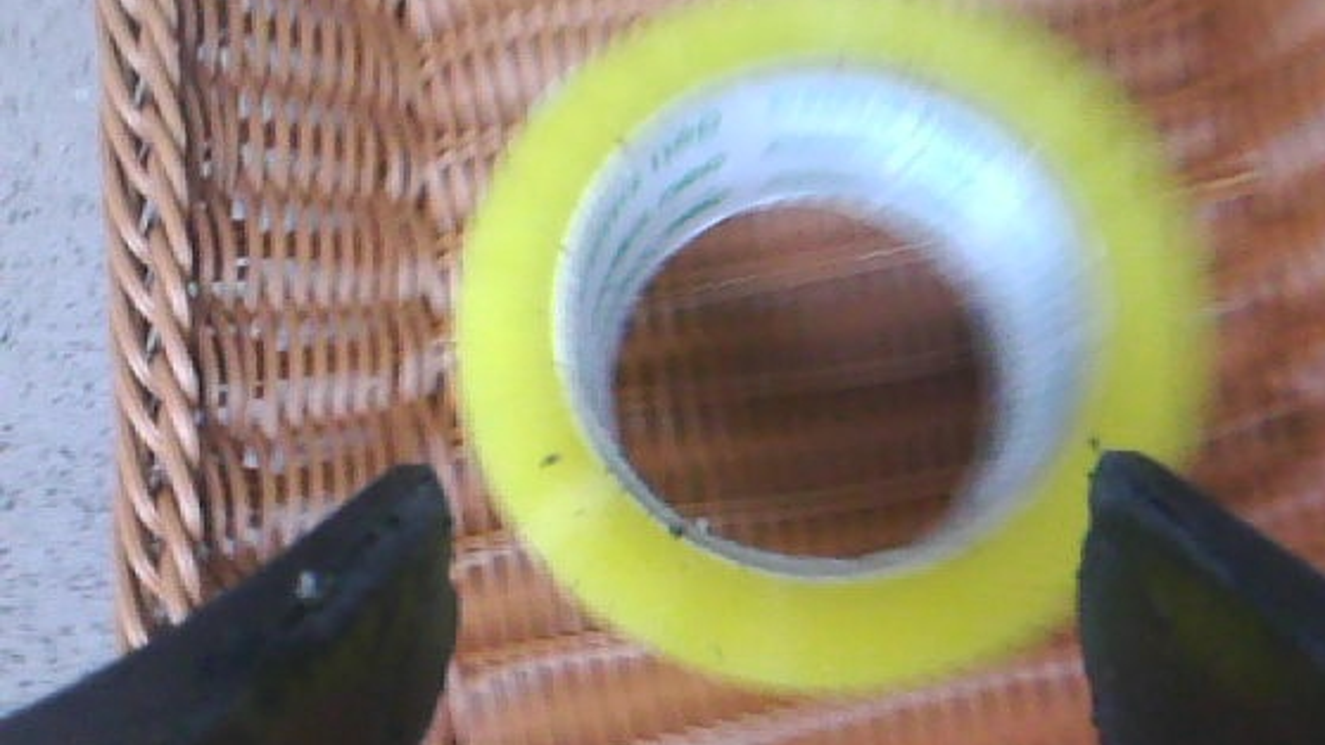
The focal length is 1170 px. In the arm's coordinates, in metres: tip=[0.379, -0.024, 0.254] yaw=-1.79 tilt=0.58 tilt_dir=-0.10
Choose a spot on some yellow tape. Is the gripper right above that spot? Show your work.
Yellow tape: pixel (820, 328)
Going straight down, the gripper lands at: (777, 575)
Error right in the picture ≈ 0.005 m
Error up in the picture ≈ 0.049 m
Picture right, in the arm's axes = (cos(yaw), sin(yaw)) = (cos(-1.79), sin(-1.79)) = (-0.217, -0.976)
Picture up, in the arm's axes = (-sin(yaw), cos(yaw)) = (0.976, -0.217)
Move = error right * picture right + error up * picture up = 0.005 * (-0.217, -0.976) + 0.049 * (0.976, -0.217) = (0.047, -0.016) m
New position = tip + move = (0.379, -0.024) + (0.047, -0.016) = (0.426, -0.040) m
Distance to move = sqrt(0.047^2 + (-0.016)^2) = 0.050 m
Lined up (within 0.02 m)? 0.050 >= 0.02, so no
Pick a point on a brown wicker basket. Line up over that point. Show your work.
Brown wicker basket: pixel (262, 174)
Going straight down, the gripper lands at: (777, 575)
Error right in the picture ≈ -0.101 m
Error up in the picture ≈ 0.071 m
Picture right, in the arm's axes = (cos(yaw), sin(yaw)) = (cos(-1.79), sin(-1.79)) = (-0.217, -0.976)
Picture up, in the arm's axes = (-sin(yaw), cos(yaw)) = (0.976, -0.217)
Move = error right * picture right + error up * picture up = -0.101 * (-0.217, -0.976) + 0.071 * (0.976, -0.217) = (0.091, 0.083) m
New position = tip + move = (0.379, -0.024) + (0.091, 0.083) = (0.470, 0.059) m
Distance to move = sqrt(0.091^2 + 0.083^2) = 0.123 m
Lined up already (within 0.02 m)? 0.123 >= 0.02, so no
